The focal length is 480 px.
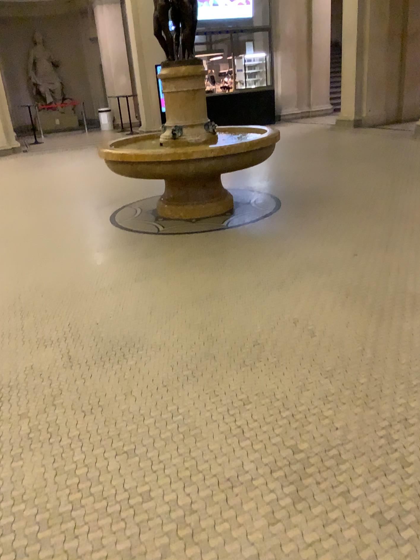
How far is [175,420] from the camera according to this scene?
2.08 meters

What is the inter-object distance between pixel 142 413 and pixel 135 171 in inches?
114

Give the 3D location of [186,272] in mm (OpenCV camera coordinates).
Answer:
(-179, -57, 3644)

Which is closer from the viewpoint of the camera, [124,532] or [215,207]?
[124,532]

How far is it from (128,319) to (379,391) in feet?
5.12

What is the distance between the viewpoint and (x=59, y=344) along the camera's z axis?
280 cm

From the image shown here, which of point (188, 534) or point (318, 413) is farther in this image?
point (318, 413)

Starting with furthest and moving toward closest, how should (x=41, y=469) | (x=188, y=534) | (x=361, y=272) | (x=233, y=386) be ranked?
(x=361, y=272)
(x=233, y=386)
(x=41, y=469)
(x=188, y=534)

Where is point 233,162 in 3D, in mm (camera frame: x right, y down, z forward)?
(231, -1143, 4638)

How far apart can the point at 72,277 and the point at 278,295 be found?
5.47ft

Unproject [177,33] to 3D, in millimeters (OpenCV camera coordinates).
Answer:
(-325, -2488, 4771)

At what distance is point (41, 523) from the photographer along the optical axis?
1635 mm

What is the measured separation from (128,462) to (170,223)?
3011 millimetres

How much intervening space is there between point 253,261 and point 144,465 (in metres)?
2.17

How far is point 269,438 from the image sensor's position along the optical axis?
1927mm

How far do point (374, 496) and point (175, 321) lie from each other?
1592mm

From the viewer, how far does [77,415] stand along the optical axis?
85.2 inches

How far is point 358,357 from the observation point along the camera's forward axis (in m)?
2.41

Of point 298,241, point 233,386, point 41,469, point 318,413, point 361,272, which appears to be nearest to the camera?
point 41,469

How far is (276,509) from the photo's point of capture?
161cm

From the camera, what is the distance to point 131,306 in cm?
319

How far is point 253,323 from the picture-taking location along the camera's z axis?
9.25 ft

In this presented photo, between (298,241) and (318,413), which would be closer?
(318,413)
